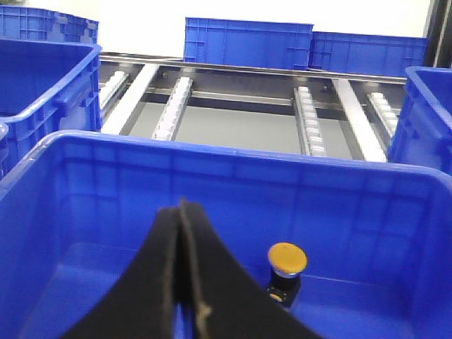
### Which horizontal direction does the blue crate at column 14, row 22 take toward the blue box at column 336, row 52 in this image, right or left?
right

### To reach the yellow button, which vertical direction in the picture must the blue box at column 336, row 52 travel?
down

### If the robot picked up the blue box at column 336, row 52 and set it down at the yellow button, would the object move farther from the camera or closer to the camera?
closer

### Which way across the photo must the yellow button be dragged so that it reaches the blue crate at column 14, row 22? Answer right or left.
left

